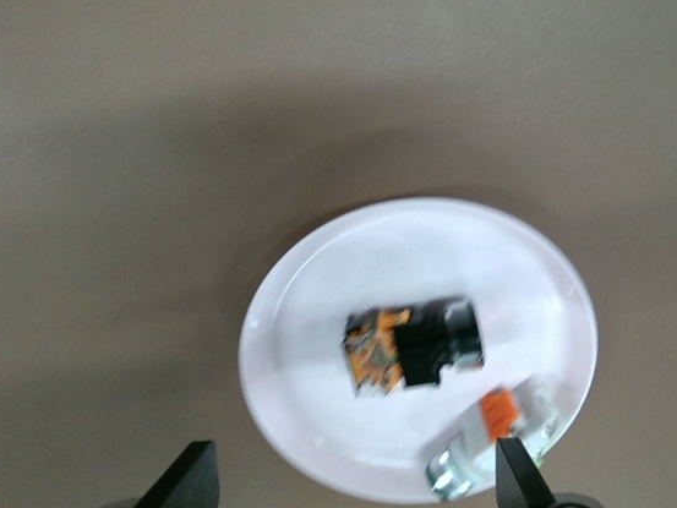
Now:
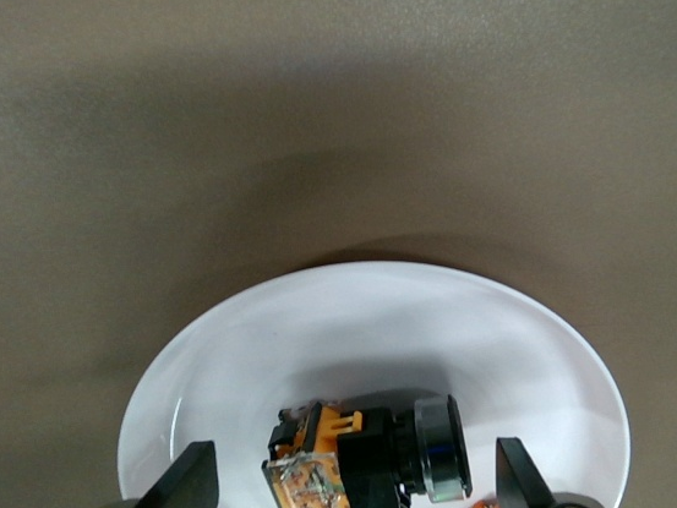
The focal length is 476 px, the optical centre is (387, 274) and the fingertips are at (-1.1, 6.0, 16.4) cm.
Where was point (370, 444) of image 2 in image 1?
[415, 330]
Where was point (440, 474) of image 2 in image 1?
[464, 348]
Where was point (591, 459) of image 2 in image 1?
[571, 356]
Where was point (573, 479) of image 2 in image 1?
[559, 373]
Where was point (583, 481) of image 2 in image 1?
[566, 374]
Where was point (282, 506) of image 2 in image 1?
[352, 373]
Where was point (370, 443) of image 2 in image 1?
[415, 329]
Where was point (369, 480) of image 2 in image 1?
[414, 353]
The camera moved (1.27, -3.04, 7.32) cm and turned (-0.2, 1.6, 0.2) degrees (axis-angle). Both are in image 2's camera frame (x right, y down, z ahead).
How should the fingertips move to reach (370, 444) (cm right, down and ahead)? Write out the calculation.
Match in image 1: (415, 330)
Lens distortion: small
Corrected for the turn = (415, 330) rotated by (0.2, -1.6, -0.2) degrees = (402, 328)
Shift in y = 328 − 444 = -116 px
Pixels from centre = 328 − 274 = 54 px
Depth = (focal length × move down − pixels from centre × move ahead) / shift = (476 × (-3.04) − 54 × 7.32) / (-116) = (-1447.04 − 395.28) / (-116) = -1842.32 / (-116) = 15.9 cm
Right of the camera = (x − centre x) × depth / focal length = (370 − 387) × 15.9 / 476 = -0.6 cm
Down from the camera = (y − centre y) × depth / focal length = (444 − 274) × 15.9 / 476 = 5.7 cm
Offset = (right, down, depth) − fingertips = (-0.6, 5.7, 15.9) − (-1.1, 6.0, 16.4) = (0.5, -0.3, -0.5) cm
Between the fingers? yes
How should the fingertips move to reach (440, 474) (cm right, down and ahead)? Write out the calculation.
Match in image 1: (464, 348)
Lens distortion: small
Corrected for the turn = (464, 348) rotated by (0.2, -1.6, -0.2) degrees = (451, 346)
Shift in y = 346 − 474 = -128 px
Pixels from centre = 346 − 274 = 72 px
Depth = (focal length × move down − pixels from centre × move ahead) / shift = (476 × (-3.04) − 72 × 7.32) / (-128) = (-1447.04 − 527.04) / (-128) = -1974.08 / (-128) = 15.4 cm
Right of the camera = (x − centre x) × depth / focal length = (440 − 387) × 15.4 / 476 = 1.7 cm
Down from the camera = (y − centre y) × depth / focal length = (474 − 274) × 15.4 / 476 = 6.5 cm
Offset = (right, down, depth) − fingertips = (1.7, 6.5, 15.4) − (-1.1, 6.0, 16.4) = (2.8, 0.5, -1.0) cm
Between the fingers? maybe
